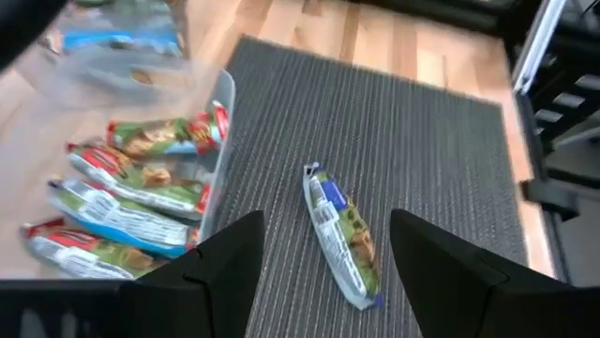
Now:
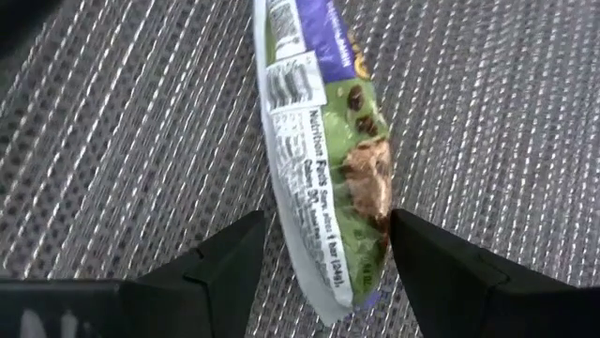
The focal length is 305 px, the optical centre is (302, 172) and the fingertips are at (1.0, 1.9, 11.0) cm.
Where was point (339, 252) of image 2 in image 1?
[357, 275]
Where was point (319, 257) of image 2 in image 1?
[350, 279]
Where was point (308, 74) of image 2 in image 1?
[330, 209]
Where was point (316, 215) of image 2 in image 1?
[346, 263]
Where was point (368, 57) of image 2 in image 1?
[353, 198]
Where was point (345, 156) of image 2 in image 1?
[352, 238]
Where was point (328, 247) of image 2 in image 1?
[353, 274]
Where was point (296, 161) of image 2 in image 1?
[333, 243]
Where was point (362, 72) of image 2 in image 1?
[351, 205]
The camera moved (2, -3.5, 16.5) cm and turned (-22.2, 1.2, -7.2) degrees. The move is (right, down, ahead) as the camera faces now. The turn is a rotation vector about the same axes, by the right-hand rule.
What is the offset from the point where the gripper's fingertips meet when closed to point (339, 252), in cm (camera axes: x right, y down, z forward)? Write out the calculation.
Same point in image 1: (357, 275)
Lens distortion: small
Corrected for the turn = (357, 275) rotated by (22.2, -1.2, 7.2) degrees = (342, 159)
Parallax in y = 159 − 252 = -93 px
Pixels from centre = 159 − 172 = -13 px
Depth = (focal length × move down − pixels from centre × move ahead) ÷ parallax = (305 × (-3.5) − (-13) × 16.5) ÷ (-93) = (-1067.5 − (-214.5)) ÷ (-93) = -853 ÷ (-93) = 9.2 cm
Right of the camera = (x − centre x) × depth ÷ focal length = (339 − 302) × 9.2 ÷ 305 = 1.1 cm
Down from the camera = (y − centre y) × depth ÷ focal length = (252 − 172) × 9.2 ÷ 305 = 2.4 cm
From the fingertips = (right, down, depth) − fingertips = (1.1, 2.4, 9.2) − (1.0, 1.9, 11.0) = (0.1, 0.5, -1.8) cm
Between the fingers? yes
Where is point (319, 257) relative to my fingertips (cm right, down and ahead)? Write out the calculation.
Same point in image 1: (350, 279)
Lens distortion: small
Corrected for the turn = (350, 279) rotated by (22.2, -1.2, 7.2) degrees = (335, 161)
Parallax in y = 161 − 257 = -96 px
Pixels from centre = 161 − 172 = -11 px
Depth = (focal length × move down − pixels from centre × move ahead) ÷ parallax = (305 × (-3.5) − (-11) × 16.5) ÷ (-96) = (-1067.5 − (-181.5)) ÷ (-96) = -886 ÷ (-96) = 9.2 cm
Right of the camera = (x − centre x) × depth ÷ focal length = (319 − 302) × 9.2 ÷ 305 = 0.5 cm
Down from the camera = (y − centre y) × depth ÷ focal length = (257 − 172) × 9.2 ÷ 305 = 2.6 cm
From the fingertips = (right, down, depth) − fingertips = (0.5, 2.6, 9.2) − (1.0, 1.9, 11.0) = (-0.5, 0.7, -1.8) cm
Between the fingers? yes
